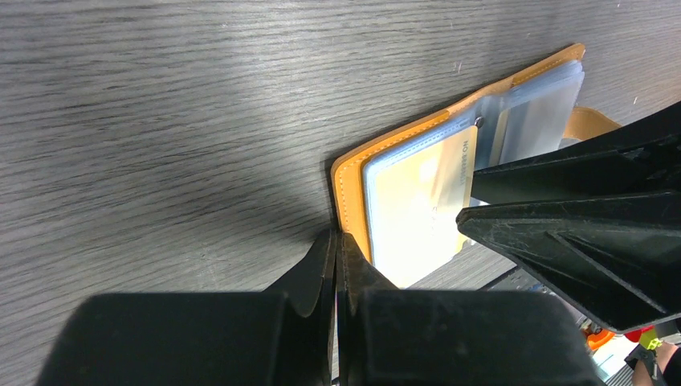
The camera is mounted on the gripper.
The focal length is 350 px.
The pale card @ (x=413, y=205) or point (x=43, y=318), farther from camera?

The pale card @ (x=413, y=205) is the farther one.

What distance separates the pale card @ (x=413, y=205) from point (x=418, y=50)? In mm, please.

They're about 65 mm apart.

Compare the depth of point (x=271, y=182) and point (x=220, y=92). Which is farther?

Point (x=271, y=182).

Compute the depth of point (x=418, y=50) in camera coordinates. In mm, please.

Point (x=418, y=50) sits about 127 mm away.

What depth does the camera see point (x=391, y=112) at? In mm, please.

135 mm, roughly.

Work out how far point (x=192, y=124) is from the camera's viewpoint. In mm, please.

Estimated at 95 mm.

Can you estimate how far point (x=625, y=305) is from point (x=391, y=112)? In mm, please.

Straight line: 128 mm.

